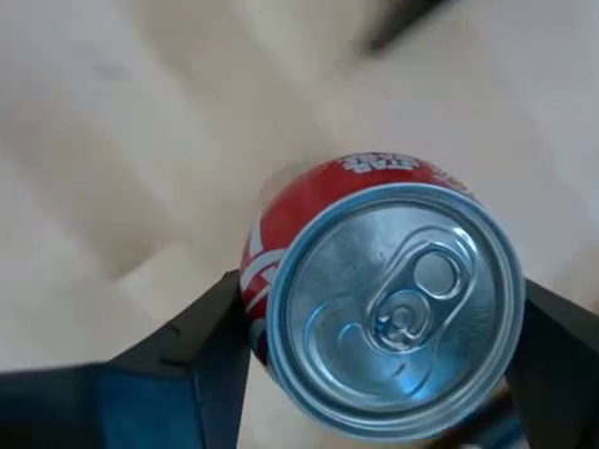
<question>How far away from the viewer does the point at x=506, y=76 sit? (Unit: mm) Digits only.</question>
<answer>208</answer>
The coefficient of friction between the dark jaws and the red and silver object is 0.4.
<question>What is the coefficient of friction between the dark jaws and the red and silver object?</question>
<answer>It is 0.4.</answer>
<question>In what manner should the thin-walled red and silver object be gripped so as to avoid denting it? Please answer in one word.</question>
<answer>Gently</answer>
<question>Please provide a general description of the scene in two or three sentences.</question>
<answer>A red drink can with a silver top is seen from above, positioned between dark gripper jaws. The background is a blurred, pale surface with beige patches. A small, dark, out-of-focus shape is visible near the top edge.</answer>
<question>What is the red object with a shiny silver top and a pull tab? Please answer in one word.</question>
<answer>Can</answer>
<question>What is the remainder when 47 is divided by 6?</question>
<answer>The remainder is 5.</answer>
